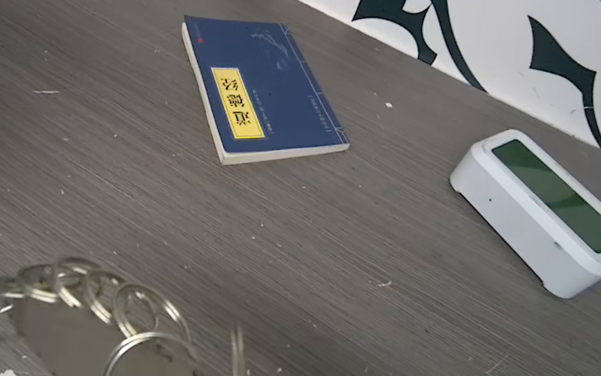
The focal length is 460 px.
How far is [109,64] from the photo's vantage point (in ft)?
1.443

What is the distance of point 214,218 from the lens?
1.212 feet

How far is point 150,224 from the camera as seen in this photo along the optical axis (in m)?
0.350

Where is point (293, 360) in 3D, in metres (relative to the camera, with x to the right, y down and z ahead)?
(-0.008, 0.110, 0.324)

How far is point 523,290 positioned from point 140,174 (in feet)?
1.100

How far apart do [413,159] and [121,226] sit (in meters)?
0.289

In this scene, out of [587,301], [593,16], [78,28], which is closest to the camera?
[587,301]

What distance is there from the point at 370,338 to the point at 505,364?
0.104 m

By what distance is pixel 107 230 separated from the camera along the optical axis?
337 mm

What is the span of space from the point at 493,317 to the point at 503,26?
33.4 cm

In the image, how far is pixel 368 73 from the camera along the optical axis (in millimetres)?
544

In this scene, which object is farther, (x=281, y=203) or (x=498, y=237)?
(x=498, y=237)

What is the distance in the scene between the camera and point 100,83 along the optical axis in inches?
16.61

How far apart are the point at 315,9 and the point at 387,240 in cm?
36.7

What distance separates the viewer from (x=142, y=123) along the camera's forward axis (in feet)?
1.338

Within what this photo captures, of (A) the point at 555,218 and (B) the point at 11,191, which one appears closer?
(B) the point at 11,191

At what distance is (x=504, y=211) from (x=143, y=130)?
0.328 m

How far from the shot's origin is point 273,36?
1.698 ft

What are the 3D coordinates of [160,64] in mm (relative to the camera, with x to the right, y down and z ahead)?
(-151, -123, 460)

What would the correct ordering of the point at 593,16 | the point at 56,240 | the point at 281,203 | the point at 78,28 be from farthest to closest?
the point at 593,16 > the point at 78,28 > the point at 281,203 > the point at 56,240

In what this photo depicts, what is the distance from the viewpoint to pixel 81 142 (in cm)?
37.5

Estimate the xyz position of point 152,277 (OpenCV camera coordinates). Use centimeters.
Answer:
(-11.0, 6.1, 32.7)

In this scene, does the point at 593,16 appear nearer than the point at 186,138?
No
